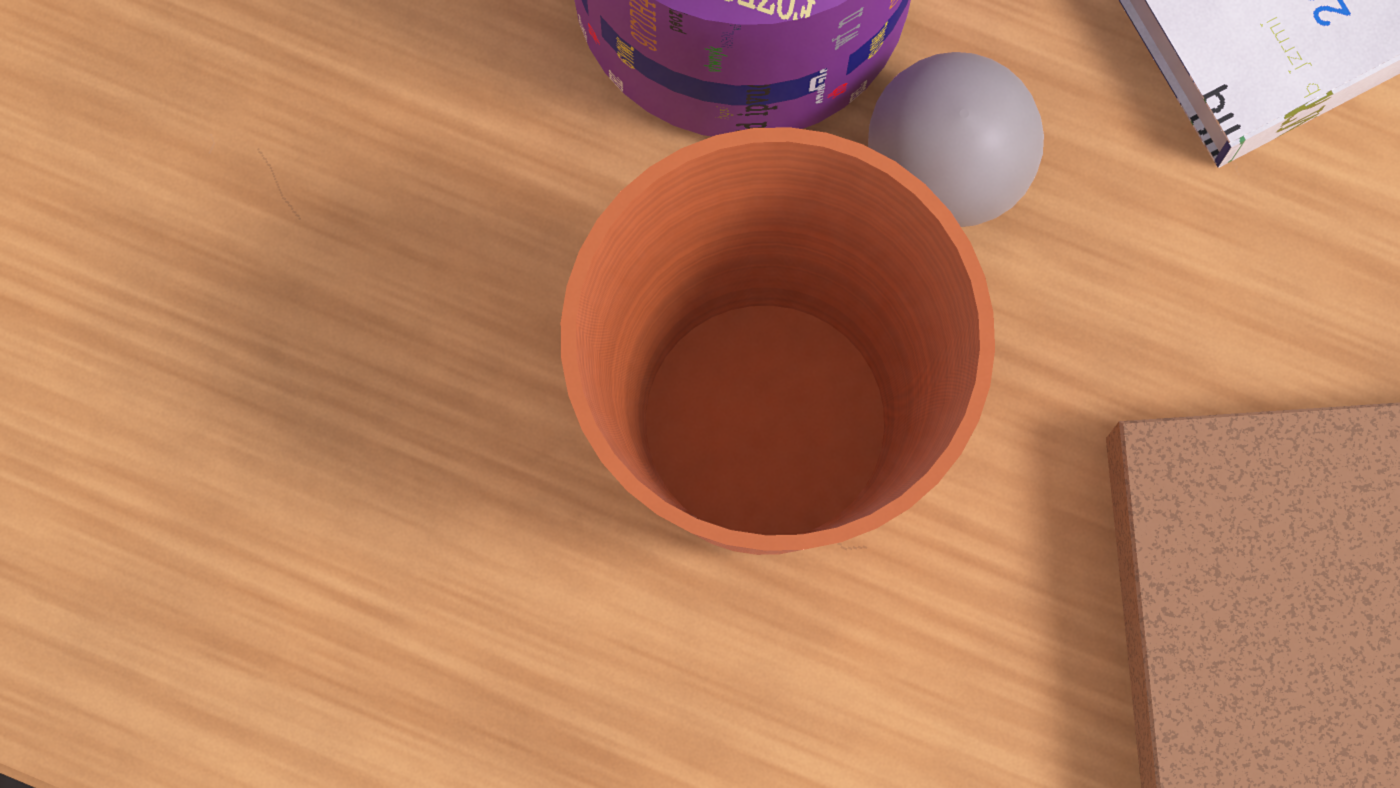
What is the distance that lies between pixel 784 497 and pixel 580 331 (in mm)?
94

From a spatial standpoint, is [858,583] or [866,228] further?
[858,583]

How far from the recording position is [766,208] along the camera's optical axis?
594 millimetres

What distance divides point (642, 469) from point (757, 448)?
4.8 cm

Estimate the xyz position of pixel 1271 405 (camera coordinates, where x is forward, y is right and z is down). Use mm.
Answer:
(646, 132, 3)

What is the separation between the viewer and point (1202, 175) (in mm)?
657

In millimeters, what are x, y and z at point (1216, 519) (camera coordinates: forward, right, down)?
(618, 114, 28)

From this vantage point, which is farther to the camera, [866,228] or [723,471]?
[723,471]

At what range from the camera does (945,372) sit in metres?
0.583

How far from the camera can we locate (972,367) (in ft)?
1.835

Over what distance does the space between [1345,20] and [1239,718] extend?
164 mm

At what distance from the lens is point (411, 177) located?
656 millimetres

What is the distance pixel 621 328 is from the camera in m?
0.598

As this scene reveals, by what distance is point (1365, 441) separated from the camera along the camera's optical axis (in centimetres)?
62.2

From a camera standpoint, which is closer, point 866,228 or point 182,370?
point 866,228

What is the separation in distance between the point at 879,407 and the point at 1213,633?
0.091m

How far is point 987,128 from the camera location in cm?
61.8
